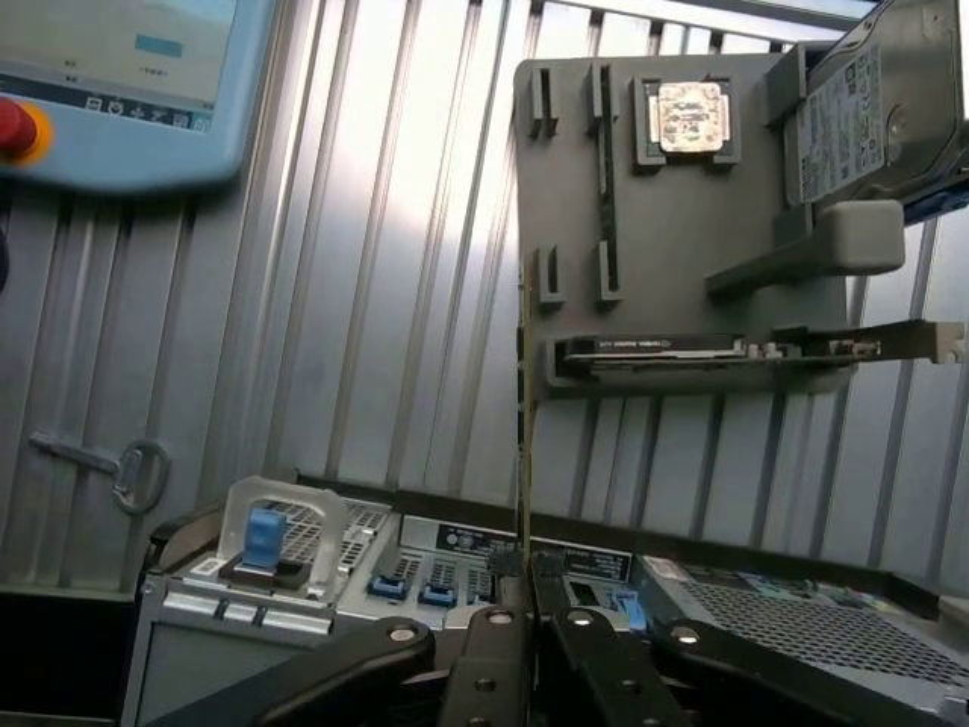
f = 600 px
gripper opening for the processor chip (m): 0.043
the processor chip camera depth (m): 0.364
